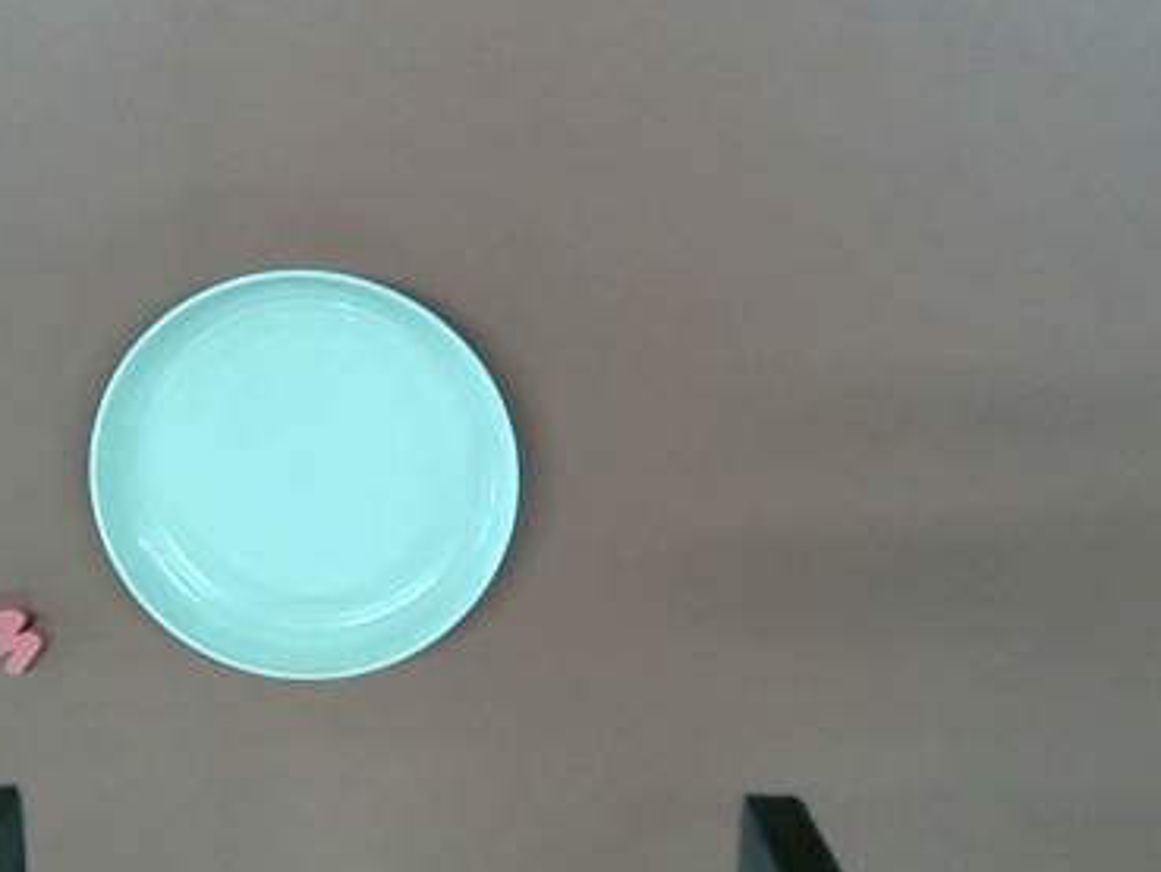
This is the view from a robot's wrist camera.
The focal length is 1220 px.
Input: What distance separates the blue plate from the camera? Round it.
Output: About 58 centimetres.
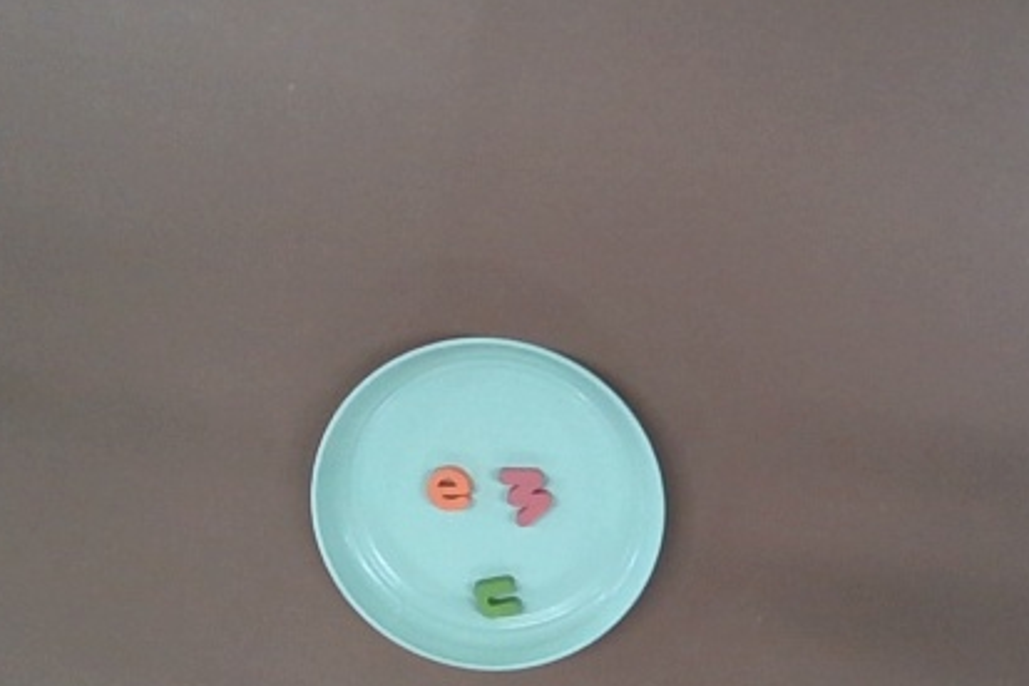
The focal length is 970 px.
Input: What distance separates the blue plate from the camera? Round it.
Output: About 57 centimetres.
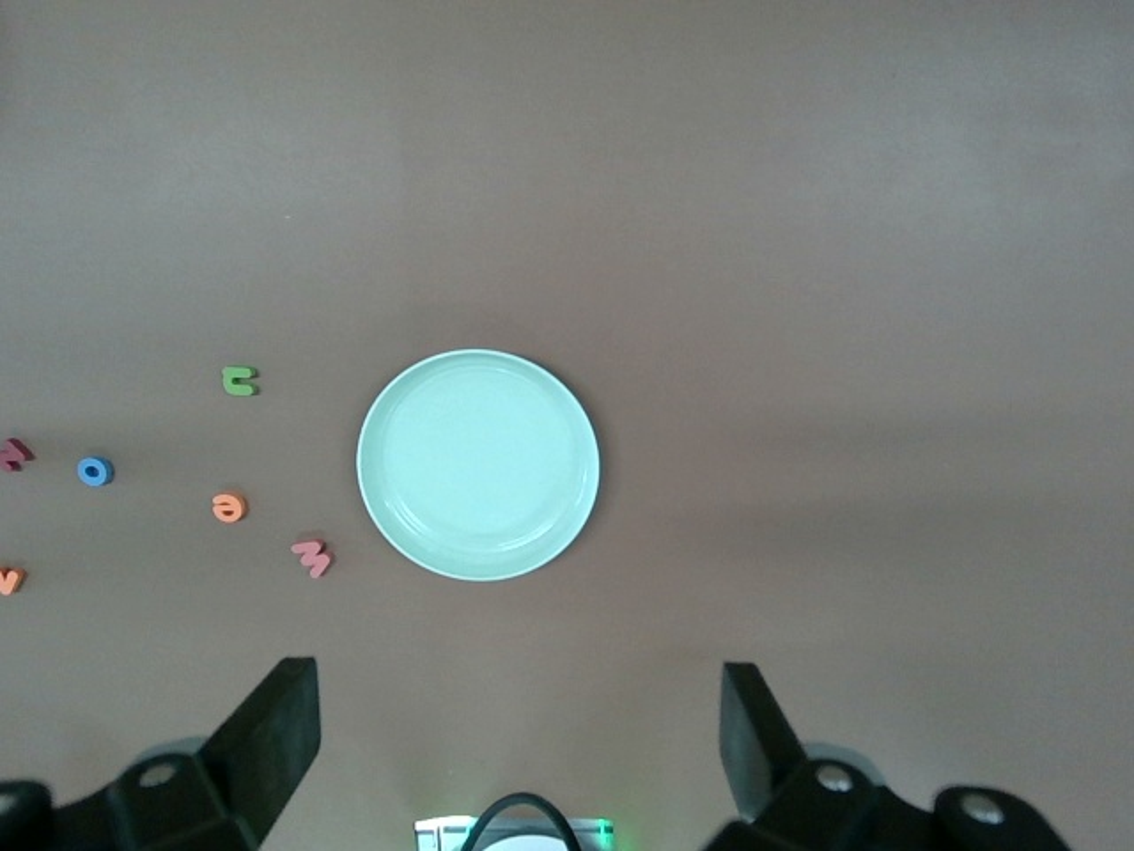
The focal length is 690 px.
Input: What distance separates the blue plate from the camera? Round it.
Output: About 58 centimetres.
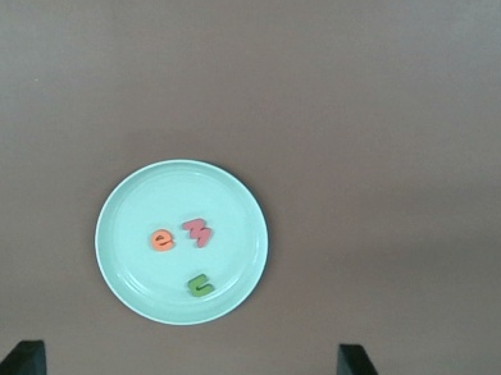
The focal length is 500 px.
Input: What distance separates the blue plate from the camera? Round it.
Output: About 60 centimetres.
